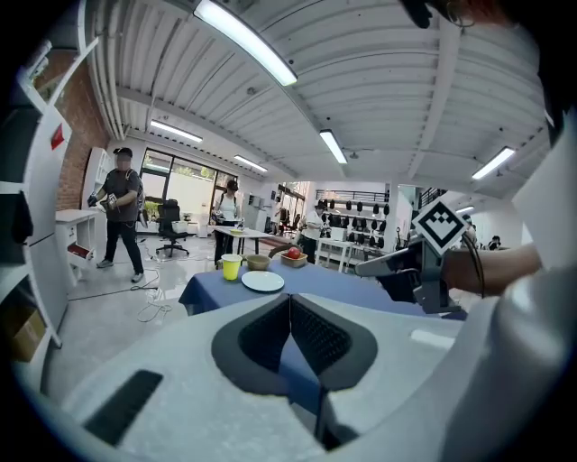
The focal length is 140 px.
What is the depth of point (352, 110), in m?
1.629
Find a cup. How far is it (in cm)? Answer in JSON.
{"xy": [231, 262], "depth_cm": 42.8}
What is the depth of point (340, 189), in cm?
573.4
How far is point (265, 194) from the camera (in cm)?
584.0
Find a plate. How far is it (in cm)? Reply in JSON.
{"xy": [263, 281], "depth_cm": 46.2}
